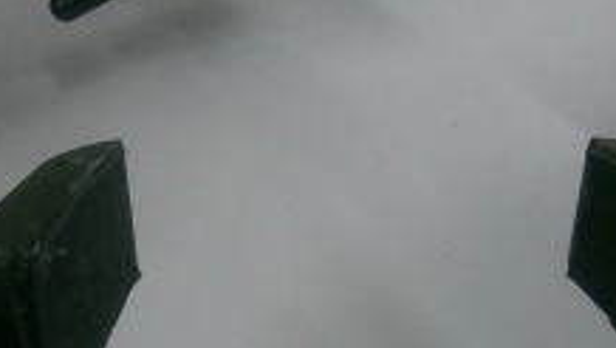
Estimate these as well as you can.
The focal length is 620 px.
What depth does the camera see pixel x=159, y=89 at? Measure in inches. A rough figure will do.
11 in
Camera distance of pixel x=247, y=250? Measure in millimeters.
207 mm
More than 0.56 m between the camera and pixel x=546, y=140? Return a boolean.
false
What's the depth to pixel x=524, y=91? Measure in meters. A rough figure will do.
0.25 m
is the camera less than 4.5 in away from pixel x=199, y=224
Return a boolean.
false
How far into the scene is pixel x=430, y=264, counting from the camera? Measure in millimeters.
197 mm
